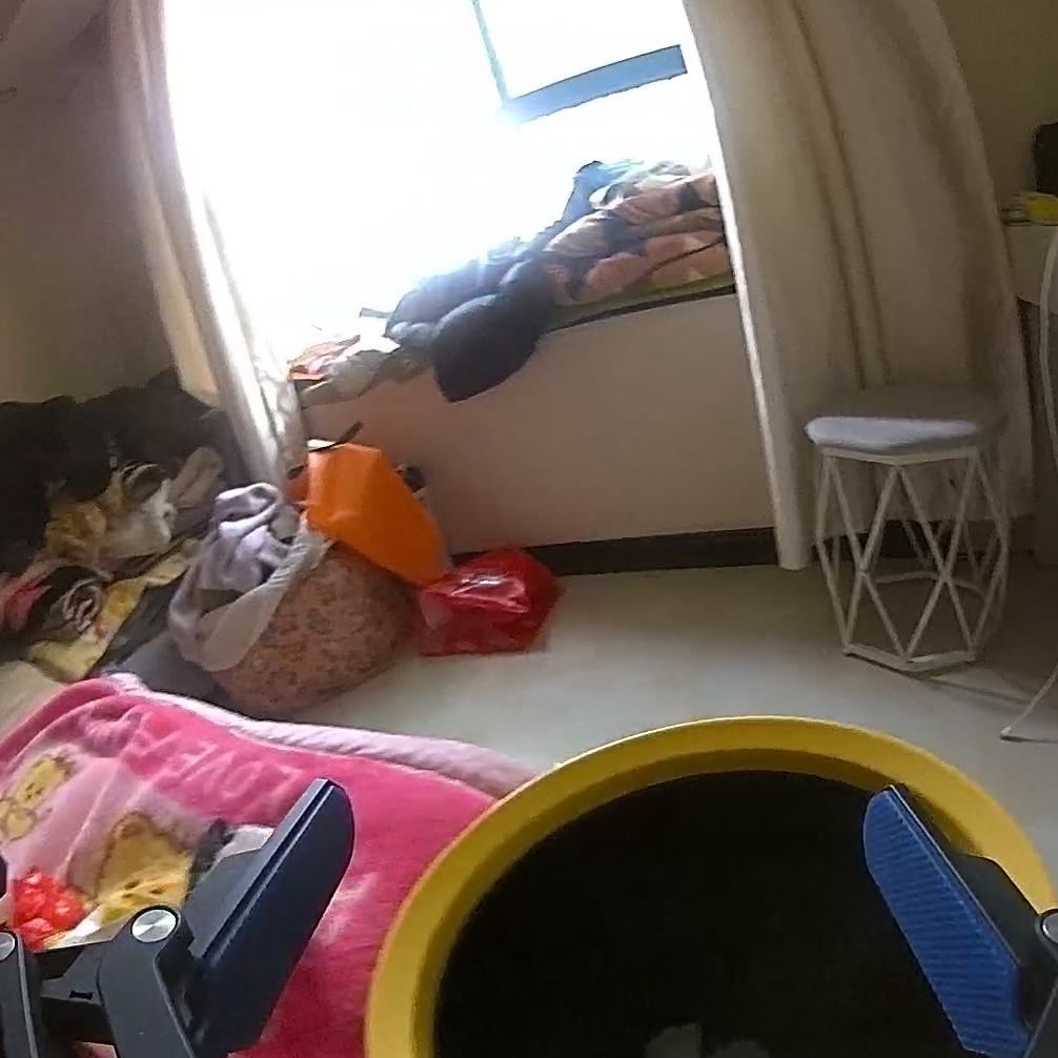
To reach the yellow bin seen at (680, 875), does the red bag seen at (494, 604) need to go left or right, judging by the image? -> right
camera-relative depth of the red bag seen at (494, 604) versus the yellow bin seen at (680, 875): closer or farther? -> farther
Horizontal direction for moving the yellow bin seen at (680, 875) to the orange bag seen at (360, 504)? (left/right) -> left
Is the red bag seen at (494, 604) narrow enough to fit in a gripper that opens to 29in? -> yep
vertically in the picture, does the yellow bin seen at (680, 875) go down or up to reach the red bag seen at (494, 604)? -> up
Which way does the yellow bin seen at (680, 875) need to move relative to the camera to reach the orange bag seen at (360, 504), farther or closer? -> farther
In the displayed image, does the orange bag seen at (360, 504) lie down or up relative to the yellow bin seen at (680, 875)? -> up
